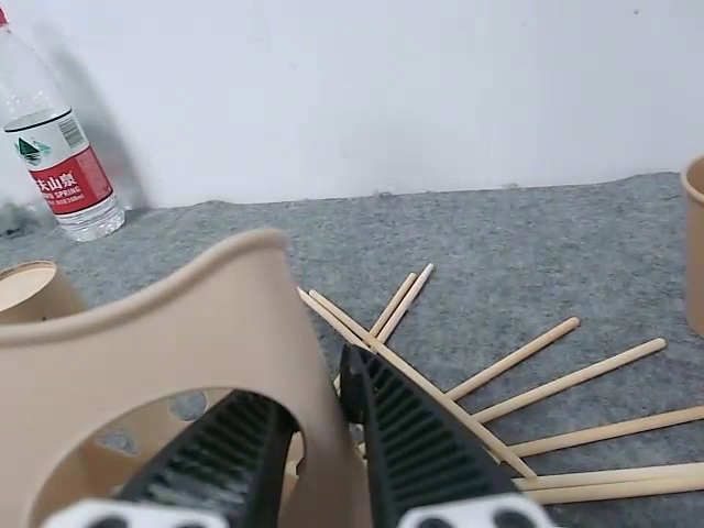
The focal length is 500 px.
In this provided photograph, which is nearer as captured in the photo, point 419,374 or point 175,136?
point 419,374

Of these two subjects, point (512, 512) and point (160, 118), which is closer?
point (512, 512)

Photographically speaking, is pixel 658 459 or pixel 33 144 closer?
pixel 658 459

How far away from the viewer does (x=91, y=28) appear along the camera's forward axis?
490 mm

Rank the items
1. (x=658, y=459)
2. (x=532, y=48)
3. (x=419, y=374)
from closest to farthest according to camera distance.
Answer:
(x=658, y=459)
(x=419, y=374)
(x=532, y=48)

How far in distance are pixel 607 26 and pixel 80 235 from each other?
0.549m

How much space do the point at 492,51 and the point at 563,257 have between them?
192 mm

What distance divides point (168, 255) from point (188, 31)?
216mm

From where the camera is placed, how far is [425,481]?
8.6 cm

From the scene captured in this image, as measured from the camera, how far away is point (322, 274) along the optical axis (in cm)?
42.7

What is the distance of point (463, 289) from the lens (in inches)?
14.45

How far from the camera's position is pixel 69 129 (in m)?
0.504

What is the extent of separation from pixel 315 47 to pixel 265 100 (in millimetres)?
75

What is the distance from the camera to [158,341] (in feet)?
0.330

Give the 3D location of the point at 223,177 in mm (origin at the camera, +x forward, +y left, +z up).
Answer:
(567, 140, 93)

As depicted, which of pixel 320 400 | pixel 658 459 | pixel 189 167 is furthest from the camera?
pixel 189 167

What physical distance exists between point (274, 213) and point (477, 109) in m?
0.230

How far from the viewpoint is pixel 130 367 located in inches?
3.94

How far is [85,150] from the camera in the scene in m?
0.523

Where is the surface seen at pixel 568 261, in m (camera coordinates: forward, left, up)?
(0.369, -0.162, -0.001)

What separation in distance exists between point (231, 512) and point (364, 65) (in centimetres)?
44.3

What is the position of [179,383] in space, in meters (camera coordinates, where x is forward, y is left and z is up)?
(0.104, 0.035, -0.026)

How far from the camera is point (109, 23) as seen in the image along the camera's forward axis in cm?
48.3
